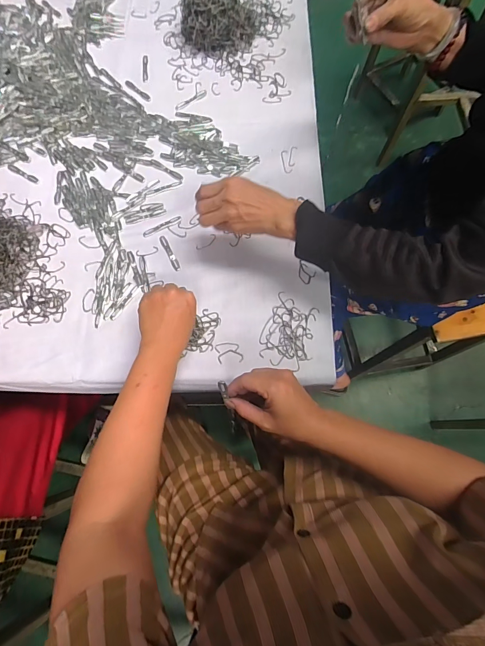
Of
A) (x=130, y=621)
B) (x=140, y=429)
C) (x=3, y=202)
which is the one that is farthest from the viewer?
(x=3, y=202)

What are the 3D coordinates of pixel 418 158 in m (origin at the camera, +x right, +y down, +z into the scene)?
(0.341, -0.319, 0.660)

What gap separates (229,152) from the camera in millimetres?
612

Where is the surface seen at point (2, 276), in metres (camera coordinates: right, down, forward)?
(-0.383, -0.074, 0.542)

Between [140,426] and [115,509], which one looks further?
[140,426]

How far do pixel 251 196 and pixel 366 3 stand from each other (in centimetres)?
29.4

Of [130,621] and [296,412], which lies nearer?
[130,621]

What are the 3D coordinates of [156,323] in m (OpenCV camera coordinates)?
(-0.110, 0.000, 0.438)

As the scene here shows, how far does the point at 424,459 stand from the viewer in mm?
376

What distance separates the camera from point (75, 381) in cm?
50.9

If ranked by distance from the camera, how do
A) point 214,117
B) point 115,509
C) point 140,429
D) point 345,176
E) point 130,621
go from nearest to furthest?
1. point 130,621
2. point 115,509
3. point 140,429
4. point 214,117
5. point 345,176

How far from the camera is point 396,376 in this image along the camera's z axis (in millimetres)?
1220

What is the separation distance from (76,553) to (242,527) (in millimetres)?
210

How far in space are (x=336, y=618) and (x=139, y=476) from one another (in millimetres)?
213

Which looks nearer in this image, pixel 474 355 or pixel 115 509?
pixel 115 509

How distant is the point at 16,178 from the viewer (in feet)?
1.990

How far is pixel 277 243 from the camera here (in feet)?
1.858

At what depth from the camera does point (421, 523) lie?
288 mm

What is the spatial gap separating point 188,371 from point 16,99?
0.610 metres

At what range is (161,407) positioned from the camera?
40.2 cm

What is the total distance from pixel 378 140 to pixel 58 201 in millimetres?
1474

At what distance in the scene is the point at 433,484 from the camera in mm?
363
